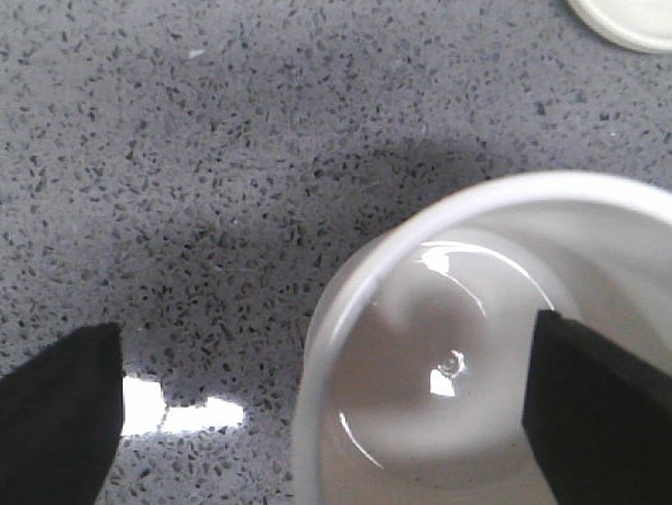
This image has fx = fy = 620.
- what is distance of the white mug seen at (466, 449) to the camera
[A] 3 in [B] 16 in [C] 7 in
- C
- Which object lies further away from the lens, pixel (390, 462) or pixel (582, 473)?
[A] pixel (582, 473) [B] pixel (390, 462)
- B
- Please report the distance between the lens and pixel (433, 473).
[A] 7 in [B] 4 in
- A
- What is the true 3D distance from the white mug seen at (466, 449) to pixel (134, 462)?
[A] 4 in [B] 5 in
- A
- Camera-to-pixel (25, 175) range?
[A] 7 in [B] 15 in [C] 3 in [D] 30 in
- A
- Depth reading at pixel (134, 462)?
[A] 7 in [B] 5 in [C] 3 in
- A
